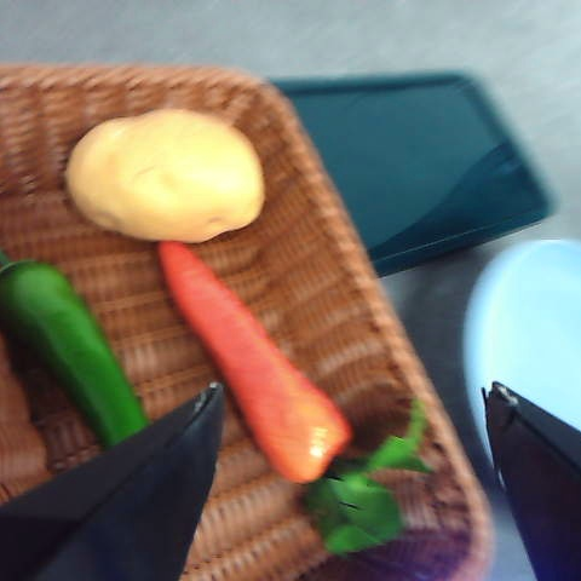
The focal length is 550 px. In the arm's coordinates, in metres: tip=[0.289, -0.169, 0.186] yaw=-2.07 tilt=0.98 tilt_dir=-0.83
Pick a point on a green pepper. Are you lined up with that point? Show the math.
Green pepper: at (39, 309)
Going straight down, the gripper lands at: (206, 511)
Gap right in the image: about -0.088 m
Gap up in the image: about 0.069 m
Image right, in the arm's axes = (cos(yaw), sin(yaw)) = (cos(-2.07), sin(-2.07)) = (-0.479, -0.878)
Image up, in the arm's axes = (-sin(yaw), cos(yaw)) = (0.878, -0.479)
Move = gap right * image right + gap up * image up = -0.088 * (-0.479, -0.878) + 0.069 * (0.878, -0.479) = (0.103, 0.044) m
Goal = tip + move = (0.289, -0.169) + (0.103, 0.044) = (0.392, -0.125) m
Distance to move = sqrt(0.103^2 + 0.044^2) = 0.112 m
Lined up (within 0.02 m)? 0.112 >= 0.02, so no
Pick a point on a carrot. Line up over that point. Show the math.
Carrot: at (254, 368)
Going straight down, the gripper lands at: (206, 511)
Gap right in the image: about 0.006 m
Gap up in the image: about 0.059 m
Image right, in the arm's axes = (cos(yaw), sin(yaw)) = (cos(-2.07), sin(-2.07)) = (-0.479, -0.878)
Image up, in the arm's axes = (-sin(yaw), cos(yaw)) = (0.878, -0.479)
Move = gap right * image right + gap up * image up = 0.006 * (-0.479, -0.878) + 0.059 * (0.878, -0.479) = (0.049, -0.034) m
Goal = tip + move = (0.289, -0.169) + (0.049, -0.034) = (0.338, -0.203) m
Distance to move = sqrt(0.049^2 + (-0.034)^2) = 0.060 m
Lined up already (within 0.02 m)? 0.060 >= 0.02, so no
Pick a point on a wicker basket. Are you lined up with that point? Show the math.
Wicker basket: at (297, 265)
Going straight down, the gripper lands at: (206, 511)
Gap right in the image: about 0.027 m
Gap up in the image: about 0.130 m
Image right, in the arm's axes = (cos(yaw), sin(yaw)) = (cos(-2.07), sin(-2.07)) = (-0.479, -0.878)
Image up, in the arm's axes = (-sin(yaw), cos(yaw)) = (0.878, -0.479)
Move = gap right * image right + gap up * image up = 0.027 * (-0.479, -0.878) + 0.130 * (0.878, -0.479) = (0.101, -0.086) m
Goal = tip + move = (0.289, -0.169) + (0.101, -0.086) = (0.390, -0.255) m
Distance to move = sqrt(0.101^2 + (-0.086)^2) = 0.133 m
Lined up (within 0.02 m)? 0.133 >= 0.02, so no
